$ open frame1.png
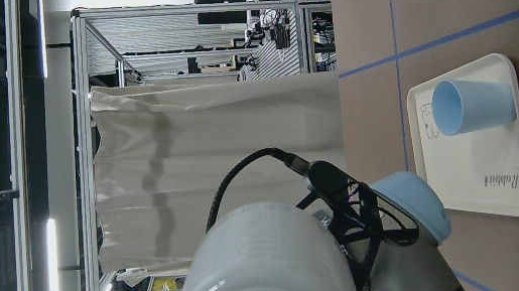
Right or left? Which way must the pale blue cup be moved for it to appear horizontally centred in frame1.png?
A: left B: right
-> A: left
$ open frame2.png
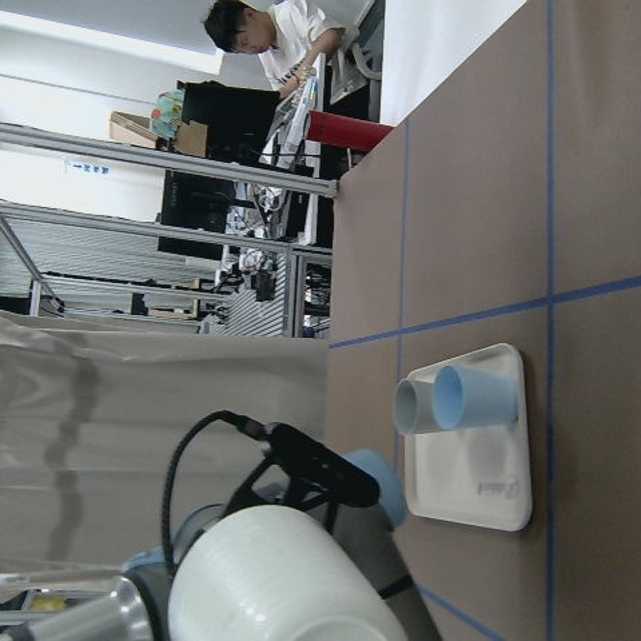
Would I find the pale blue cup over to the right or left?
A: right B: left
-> A: right
